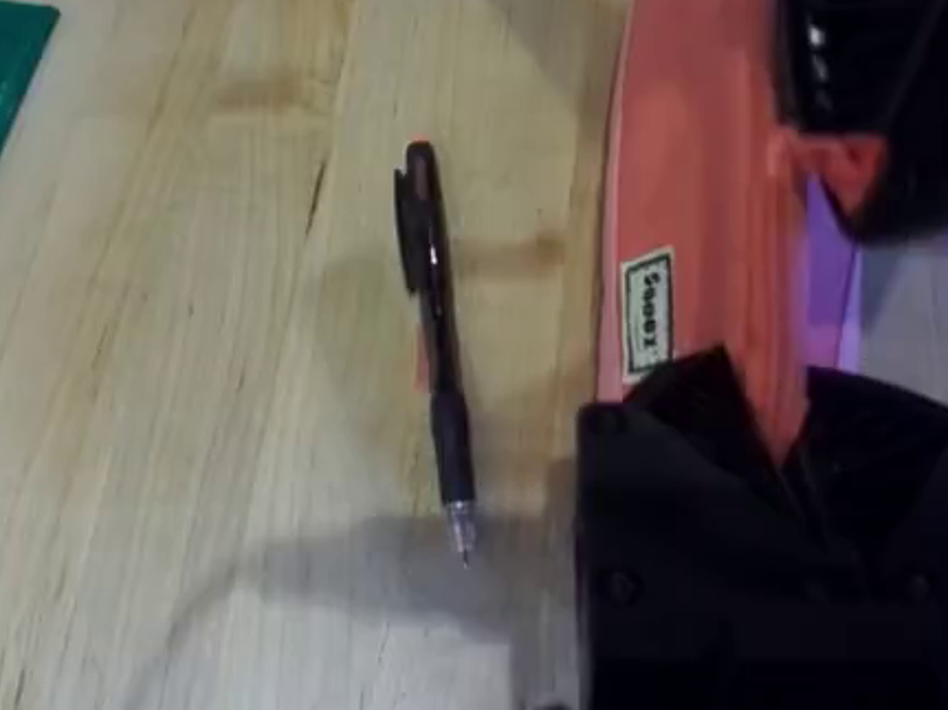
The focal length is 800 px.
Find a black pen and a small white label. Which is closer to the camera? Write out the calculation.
Black pen: pixel (421, 216), depth: about 27.6 cm
Small white label: pixel (645, 302), depth: about 21.0 cm
Comparison: 21.0 < 27.6
Answer: small white label
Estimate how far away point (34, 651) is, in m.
0.23
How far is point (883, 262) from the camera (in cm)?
28.3
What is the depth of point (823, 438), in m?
0.17
